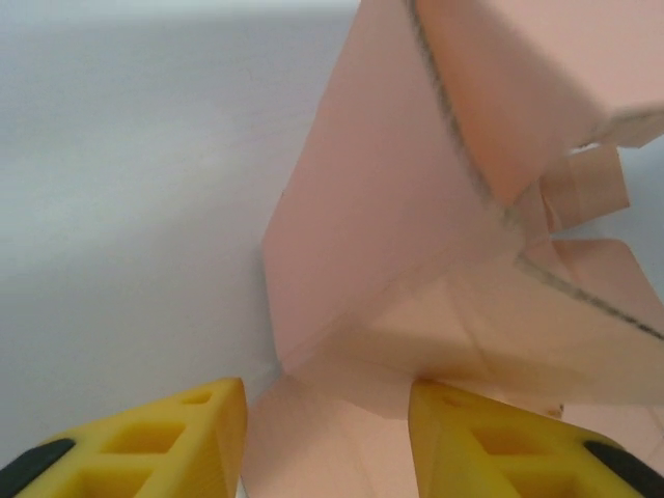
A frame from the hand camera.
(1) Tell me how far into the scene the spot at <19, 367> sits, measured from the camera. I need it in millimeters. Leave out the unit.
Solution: 111
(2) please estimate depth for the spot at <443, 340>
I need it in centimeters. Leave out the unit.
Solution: 7.2
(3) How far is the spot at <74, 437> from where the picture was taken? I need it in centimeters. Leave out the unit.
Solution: 6.5
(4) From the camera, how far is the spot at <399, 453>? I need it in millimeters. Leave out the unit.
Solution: 154
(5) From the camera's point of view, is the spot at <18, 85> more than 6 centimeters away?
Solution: Yes
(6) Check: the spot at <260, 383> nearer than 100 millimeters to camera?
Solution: No
